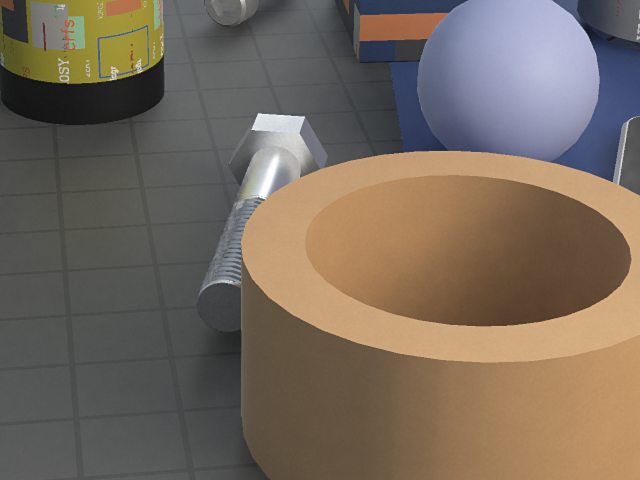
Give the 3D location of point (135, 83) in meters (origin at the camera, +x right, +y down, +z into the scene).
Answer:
(-0.062, -0.052, 0.589)

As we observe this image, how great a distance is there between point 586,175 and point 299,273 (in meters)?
0.09

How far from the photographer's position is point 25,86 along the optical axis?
1.921 ft

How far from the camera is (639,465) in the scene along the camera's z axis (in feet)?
1.30

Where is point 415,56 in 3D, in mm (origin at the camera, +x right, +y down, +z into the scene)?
(35, -67, 640)

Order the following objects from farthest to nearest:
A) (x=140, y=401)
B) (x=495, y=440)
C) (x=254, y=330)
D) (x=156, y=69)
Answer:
1. (x=156, y=69)
2. (x=140, y=401)
3. (x=254, y=330)
4. (x=495, y=440)

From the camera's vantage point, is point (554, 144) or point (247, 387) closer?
point (247, 387)

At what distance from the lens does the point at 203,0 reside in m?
0.70

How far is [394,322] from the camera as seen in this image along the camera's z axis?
378mm

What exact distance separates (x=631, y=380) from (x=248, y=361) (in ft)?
0.29

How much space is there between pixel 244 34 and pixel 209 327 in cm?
22.0

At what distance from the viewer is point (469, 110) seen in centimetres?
52.9

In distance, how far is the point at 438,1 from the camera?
631 mm

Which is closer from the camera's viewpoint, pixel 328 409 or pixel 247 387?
pixel 328 409

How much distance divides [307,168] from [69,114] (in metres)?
0.10

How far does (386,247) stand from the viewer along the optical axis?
44.9 centimetres

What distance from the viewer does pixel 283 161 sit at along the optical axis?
51.8cm
